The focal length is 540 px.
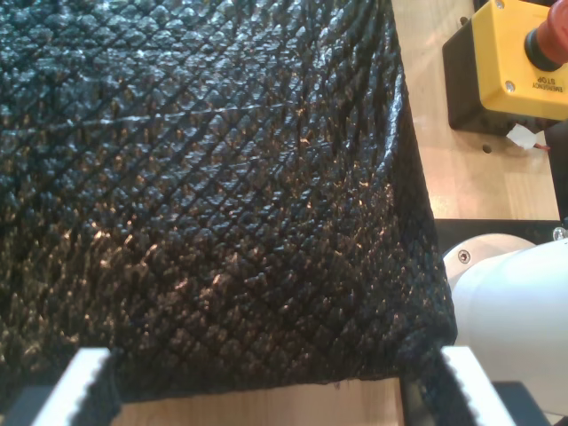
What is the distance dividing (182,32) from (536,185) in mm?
280

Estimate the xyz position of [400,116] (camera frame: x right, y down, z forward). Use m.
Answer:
(0.057, -0.050, 0.269)

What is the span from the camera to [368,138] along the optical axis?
0.833ft

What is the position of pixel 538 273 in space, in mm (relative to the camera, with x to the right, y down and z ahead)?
(133, 30, 286)

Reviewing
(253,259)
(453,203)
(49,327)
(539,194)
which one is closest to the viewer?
(49,327)

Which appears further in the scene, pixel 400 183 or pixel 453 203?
pixel 453 203

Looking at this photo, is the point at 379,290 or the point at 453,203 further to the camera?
the point at 453,203

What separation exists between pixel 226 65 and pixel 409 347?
14.6 centimetres

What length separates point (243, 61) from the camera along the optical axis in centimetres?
24.5

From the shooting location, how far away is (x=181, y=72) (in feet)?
0.767

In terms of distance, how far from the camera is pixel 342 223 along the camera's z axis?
0.231 meters

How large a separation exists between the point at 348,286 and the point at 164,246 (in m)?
0.076

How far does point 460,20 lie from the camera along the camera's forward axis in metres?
0.412

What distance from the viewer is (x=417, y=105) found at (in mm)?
382

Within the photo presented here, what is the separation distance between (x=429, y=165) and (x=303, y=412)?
0.183 meters

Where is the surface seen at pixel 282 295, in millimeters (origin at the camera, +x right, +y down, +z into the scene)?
(-1, 31, 214)

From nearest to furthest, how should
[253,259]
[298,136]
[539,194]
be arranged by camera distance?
[253,259] < [298,136] < [539,194]

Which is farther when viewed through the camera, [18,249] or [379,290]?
[379,290]

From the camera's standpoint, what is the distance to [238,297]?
8.20 inches

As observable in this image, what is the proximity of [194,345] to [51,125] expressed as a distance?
0.329ft

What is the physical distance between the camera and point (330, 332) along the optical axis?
0.716 ft

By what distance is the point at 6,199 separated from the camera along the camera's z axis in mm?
197

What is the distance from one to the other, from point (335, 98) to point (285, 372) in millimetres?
126
